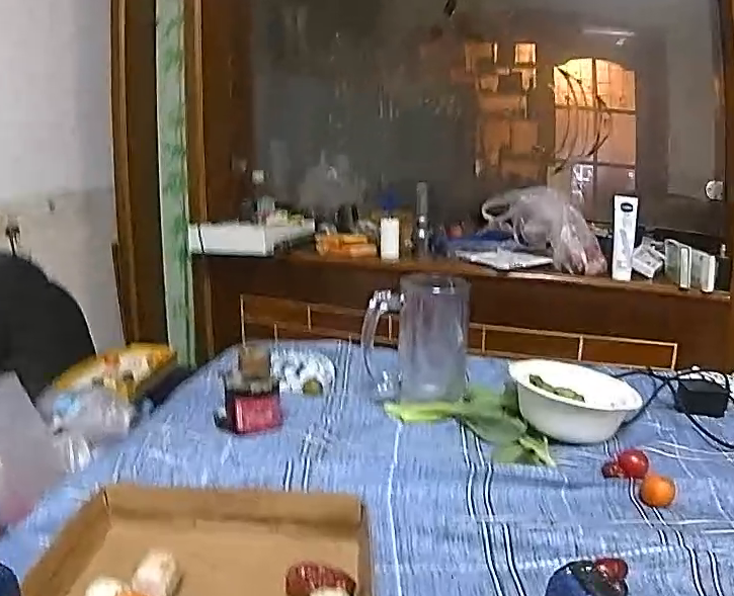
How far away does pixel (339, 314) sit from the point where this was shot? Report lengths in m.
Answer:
~1.353 meters.
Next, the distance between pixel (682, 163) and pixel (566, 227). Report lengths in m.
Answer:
~0.341 meters.
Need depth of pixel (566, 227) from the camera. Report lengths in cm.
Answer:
~119.0 centimeters.
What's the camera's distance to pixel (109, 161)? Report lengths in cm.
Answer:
~181.6 centimeters.
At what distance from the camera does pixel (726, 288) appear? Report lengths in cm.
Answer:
~110.1 centimeters.
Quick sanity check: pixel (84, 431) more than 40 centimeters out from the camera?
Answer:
Yes.
